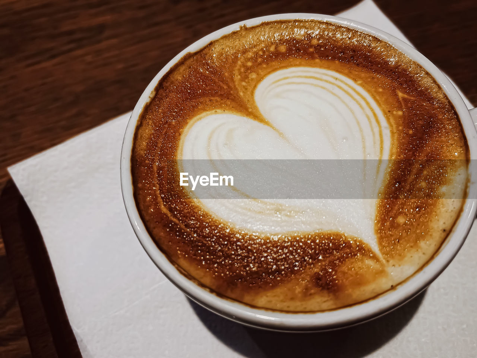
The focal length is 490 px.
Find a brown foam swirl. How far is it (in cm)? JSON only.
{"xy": [288, 250], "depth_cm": 12.5}
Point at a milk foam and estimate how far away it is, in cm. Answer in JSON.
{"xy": [296, 135], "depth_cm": 13.9}
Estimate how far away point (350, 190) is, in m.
0.130
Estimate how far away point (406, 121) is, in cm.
13.7
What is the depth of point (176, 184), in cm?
13.4
